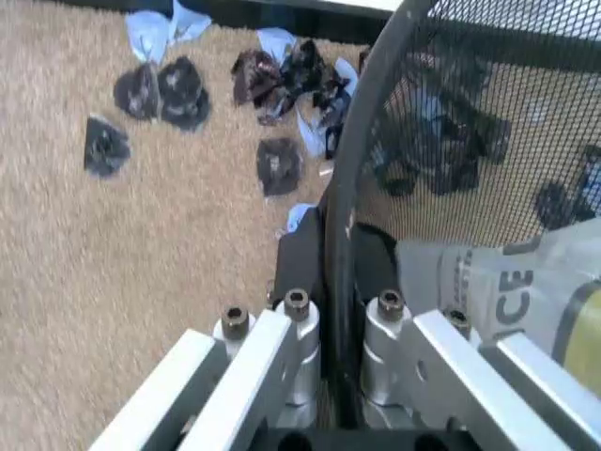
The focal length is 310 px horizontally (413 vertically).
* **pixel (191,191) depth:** 39.2 cm
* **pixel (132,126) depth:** 39.2 cm
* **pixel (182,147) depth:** 39.8 cm
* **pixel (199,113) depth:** 40.6 cm
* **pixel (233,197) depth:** 39.8 cm
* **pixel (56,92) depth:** 38.5 cm
